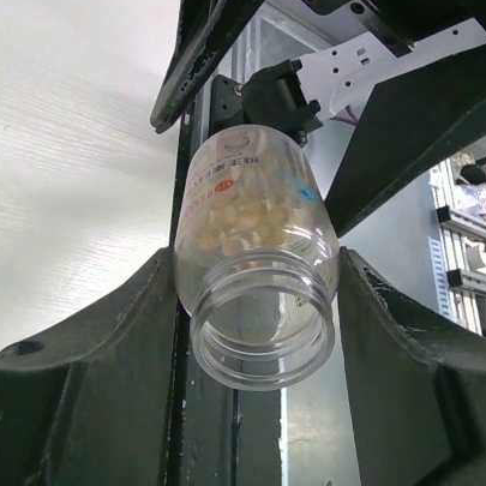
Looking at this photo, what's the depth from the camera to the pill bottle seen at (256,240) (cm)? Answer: 12.2
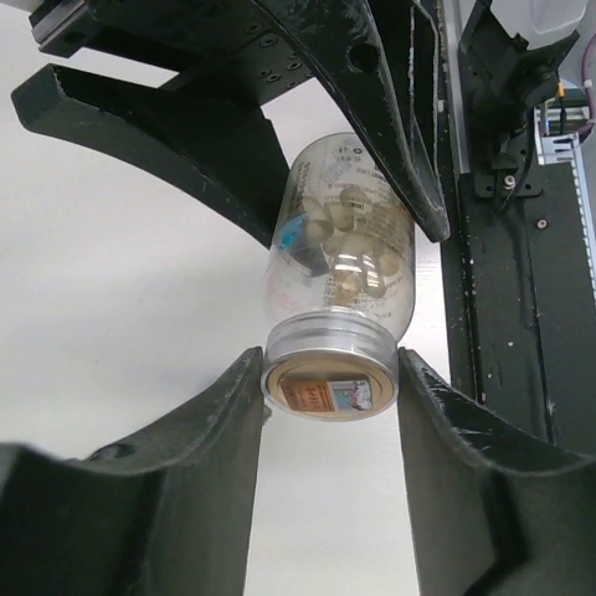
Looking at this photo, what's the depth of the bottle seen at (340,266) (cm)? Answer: 14.7
